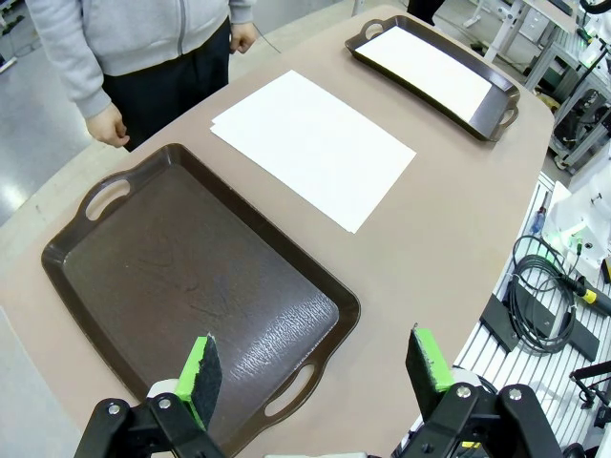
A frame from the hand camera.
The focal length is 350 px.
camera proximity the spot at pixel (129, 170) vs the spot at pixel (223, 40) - the spot at pixel (129, 170)
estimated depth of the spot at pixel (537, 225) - 72 cm
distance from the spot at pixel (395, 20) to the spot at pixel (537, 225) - 64 cm
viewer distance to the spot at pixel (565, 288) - 66 cm
